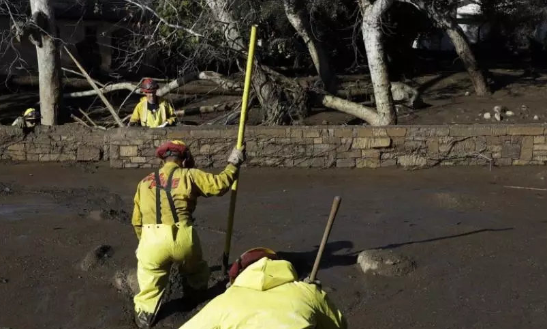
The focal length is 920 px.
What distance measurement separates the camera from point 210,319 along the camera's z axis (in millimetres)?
4722

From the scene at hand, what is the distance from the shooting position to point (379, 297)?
7.85 m

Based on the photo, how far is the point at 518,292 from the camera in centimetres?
782

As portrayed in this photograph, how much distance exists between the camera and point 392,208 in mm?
10904

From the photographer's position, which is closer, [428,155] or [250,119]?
[428,155]

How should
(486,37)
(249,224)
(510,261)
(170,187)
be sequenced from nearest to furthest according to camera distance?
(170,187) < (510,261) < (249,224) < (486,37)

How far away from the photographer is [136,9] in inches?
801

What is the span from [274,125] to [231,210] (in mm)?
6018

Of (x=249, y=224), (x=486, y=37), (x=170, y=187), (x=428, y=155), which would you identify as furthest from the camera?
(x=486, y=37)

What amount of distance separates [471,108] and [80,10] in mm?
15477

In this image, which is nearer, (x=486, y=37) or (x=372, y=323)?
(x=372, y=323)

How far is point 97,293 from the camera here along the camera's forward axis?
321 inches

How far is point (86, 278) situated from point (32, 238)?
1507mm

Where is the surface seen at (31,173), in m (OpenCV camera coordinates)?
(-3.54, 0.13, 13.52)

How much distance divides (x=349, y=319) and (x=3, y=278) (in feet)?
10.8

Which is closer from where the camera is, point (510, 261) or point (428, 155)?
point (510, 261)

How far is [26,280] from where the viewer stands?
332 inches

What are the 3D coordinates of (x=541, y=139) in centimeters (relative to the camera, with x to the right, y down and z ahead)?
(388, -36, 1323)

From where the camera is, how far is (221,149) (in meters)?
13.6

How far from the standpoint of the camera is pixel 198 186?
7403 mm

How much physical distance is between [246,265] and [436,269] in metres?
3.83

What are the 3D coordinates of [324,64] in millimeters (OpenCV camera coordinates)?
(1111, -2159, 20015)

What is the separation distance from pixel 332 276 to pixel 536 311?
1916 millimetres
